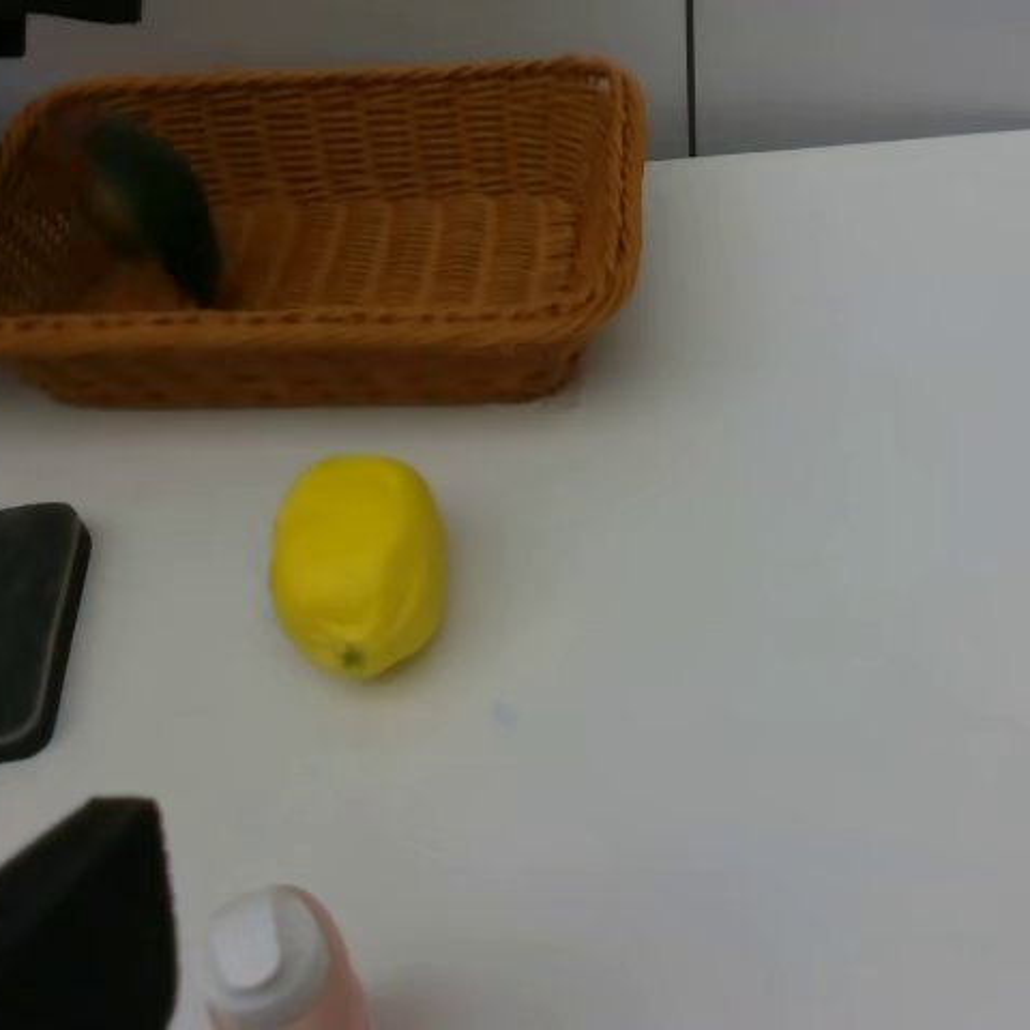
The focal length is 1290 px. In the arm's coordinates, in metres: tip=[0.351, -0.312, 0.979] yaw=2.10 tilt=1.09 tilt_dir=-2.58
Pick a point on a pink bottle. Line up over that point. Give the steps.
Pink bottle: pixel (273, 953)
Going straight down, the gripper lands: below the picture
Gap right in the picture ≈ -0.079 m
Gap up in the picture ≈ 0.052 m
Picture right, in the arm's axes = (cos(yaw), sin(yaw)) = (cos(2.10), sin(2.10)) = (-0.505, 0.863)
Picture up, in the arm's axes = (-sin(yaw), cos(yaw)) = (-0.863, -0.505)
Move = gap right × picture right + gap up × picture up = -0.079 × (-0.505, 0.863) + 0.052 × (-0.863, -0.505) = (-0.005, -0.094) m
New position = tip + move = (0.351, -0.312) + (-0.005, -0.094) = (0.346, -0.406) m
Length of the move = √((-0.005)² + (-0.094)²) = 0.094 m
Lined up before moving (within 0.02 m)? 0.094 ≥ 0.02, so no
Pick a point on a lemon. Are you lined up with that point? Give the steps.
Lemon: pixel (359, 546)
Going straight down, the gripper lands: below the picture
Gap right in the picture ≈ -0.092 m
Gap up in the picture ≈ 0.214 m
Picture right, in the arm's axes = (cos(yaw), sin(yaw)) = (cos(2.10), sin(2.10)) = (-0.505, 0.863)
Picture up, in the arm's axes = (-sin(yaw), cos(yaw)) = (-0.863, -0.505)
Move = gap right × picture right + gap up × picture up = -0.092 × (-0.505, 0.863) + 0.214 × (-0.863, -0.505) = (-0.138, -0.187) m
New position = tip + move = (0.351, -0.312) + (-0.138, -0.187) = (0.213, -0.499) m
Length of the move = √((-0.138)² + (-0.187)²) = 0.232 m
Lined up (within 0.02 m)? 0.232 ≥ 0.02, so no
